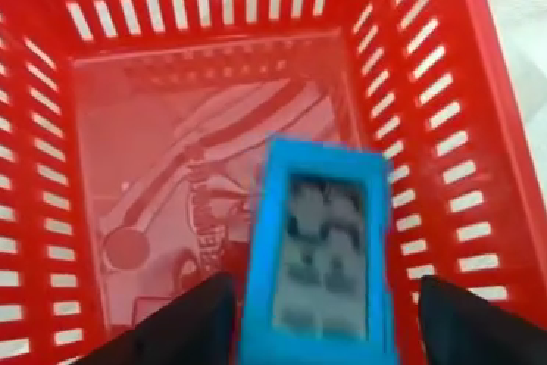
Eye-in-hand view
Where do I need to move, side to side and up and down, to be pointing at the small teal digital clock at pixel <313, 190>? 0.2 centimeters left, then 1.9 centimeters up.
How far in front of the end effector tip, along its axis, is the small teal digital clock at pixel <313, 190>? 1.9 centimeters.
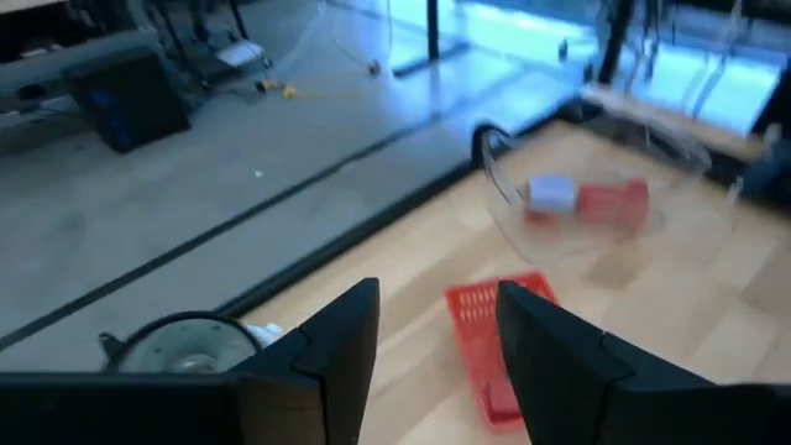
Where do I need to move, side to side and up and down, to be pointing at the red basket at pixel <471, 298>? 7.0 centimeters right, then 17.4 centimeters down.
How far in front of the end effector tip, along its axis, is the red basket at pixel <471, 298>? 29.9 centimeters.
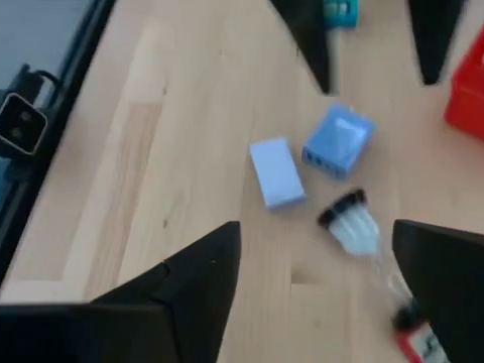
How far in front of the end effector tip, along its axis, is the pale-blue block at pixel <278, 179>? 17.2 centimeters.
